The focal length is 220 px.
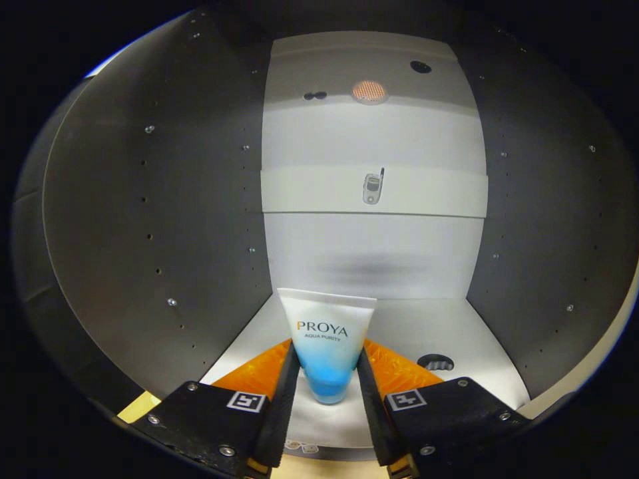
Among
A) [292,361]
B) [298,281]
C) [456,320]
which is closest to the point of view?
[292,361]

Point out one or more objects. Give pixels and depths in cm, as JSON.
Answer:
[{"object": "cabinet floor", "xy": [418, 325], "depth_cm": 25.4}, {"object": "white back wall", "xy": [372, 253], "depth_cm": 31.4}, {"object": "shelf", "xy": [411, 194], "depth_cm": 28.0}, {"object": "round light", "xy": [369, 91], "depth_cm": 25.3}]

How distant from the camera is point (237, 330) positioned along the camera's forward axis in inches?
9.64

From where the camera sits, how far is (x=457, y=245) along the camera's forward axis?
11.13 inches

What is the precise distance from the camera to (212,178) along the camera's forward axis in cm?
20.4

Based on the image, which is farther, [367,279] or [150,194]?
[367,279]

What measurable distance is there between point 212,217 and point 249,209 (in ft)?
0.274

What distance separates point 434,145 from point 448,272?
0.224 m

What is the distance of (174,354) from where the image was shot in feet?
0.439

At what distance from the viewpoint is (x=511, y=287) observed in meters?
0.182

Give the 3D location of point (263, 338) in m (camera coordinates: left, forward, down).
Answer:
(0.074, 0.246, 0.144)

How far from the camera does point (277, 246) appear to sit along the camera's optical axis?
0.340m

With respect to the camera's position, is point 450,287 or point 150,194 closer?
point 150,194

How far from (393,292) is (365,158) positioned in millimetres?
237

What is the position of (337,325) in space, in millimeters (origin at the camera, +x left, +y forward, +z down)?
(-9, 108, 53)

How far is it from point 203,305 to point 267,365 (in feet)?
0.414

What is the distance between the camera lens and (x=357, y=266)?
1.062 ft

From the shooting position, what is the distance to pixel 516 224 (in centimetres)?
18.0
